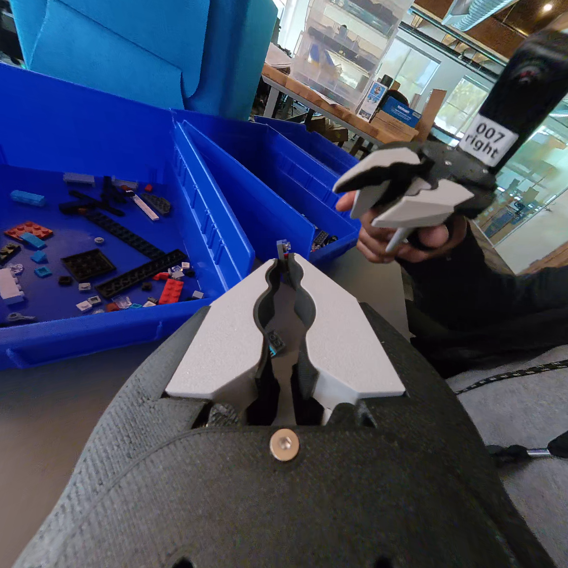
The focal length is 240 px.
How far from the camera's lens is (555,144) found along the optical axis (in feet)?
13.79

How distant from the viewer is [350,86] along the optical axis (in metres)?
1.24

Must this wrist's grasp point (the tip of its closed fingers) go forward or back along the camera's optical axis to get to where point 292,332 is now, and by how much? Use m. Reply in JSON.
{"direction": "forward", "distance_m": 0.134}

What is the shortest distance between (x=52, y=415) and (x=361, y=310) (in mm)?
211

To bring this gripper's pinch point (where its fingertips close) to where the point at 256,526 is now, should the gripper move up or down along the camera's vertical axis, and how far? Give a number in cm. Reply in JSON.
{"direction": "down", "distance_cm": 5.7}

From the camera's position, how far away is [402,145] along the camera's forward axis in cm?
21.6

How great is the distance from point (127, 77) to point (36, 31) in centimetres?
14.1

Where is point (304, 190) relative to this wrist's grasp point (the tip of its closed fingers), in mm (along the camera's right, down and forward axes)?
(41, -168, 318)

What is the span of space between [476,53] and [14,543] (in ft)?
25.84

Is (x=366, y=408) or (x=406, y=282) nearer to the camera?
(x=366, y=408)

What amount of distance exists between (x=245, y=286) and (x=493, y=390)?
283mm

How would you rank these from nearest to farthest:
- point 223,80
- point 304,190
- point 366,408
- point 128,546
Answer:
point 128,546, point 366,408, point 223,80, point 304,190

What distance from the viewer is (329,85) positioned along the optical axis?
4.090 ft

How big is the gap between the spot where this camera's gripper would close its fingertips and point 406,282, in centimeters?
157.5

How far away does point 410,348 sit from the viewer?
0.252 feet

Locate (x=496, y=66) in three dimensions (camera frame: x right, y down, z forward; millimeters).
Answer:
(4313, -4415, 4835)

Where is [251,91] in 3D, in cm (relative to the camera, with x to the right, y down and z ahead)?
(-7.2, -42.4, 52.5)

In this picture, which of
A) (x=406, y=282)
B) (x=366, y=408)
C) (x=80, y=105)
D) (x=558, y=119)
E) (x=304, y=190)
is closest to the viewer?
(x=366, y=408)

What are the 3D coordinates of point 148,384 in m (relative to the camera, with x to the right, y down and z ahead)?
(-0.038, 0.028, 0.066)

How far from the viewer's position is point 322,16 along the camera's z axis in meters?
1.12

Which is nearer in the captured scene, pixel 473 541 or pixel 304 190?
pixel 473 541

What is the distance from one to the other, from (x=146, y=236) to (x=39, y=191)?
4.88 inches

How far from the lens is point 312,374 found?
0.229ft

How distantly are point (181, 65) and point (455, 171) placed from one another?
15.68 inches

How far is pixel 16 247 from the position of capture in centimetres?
21.7

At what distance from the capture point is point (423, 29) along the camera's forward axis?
16.294 ft

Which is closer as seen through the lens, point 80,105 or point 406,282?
point 80,105
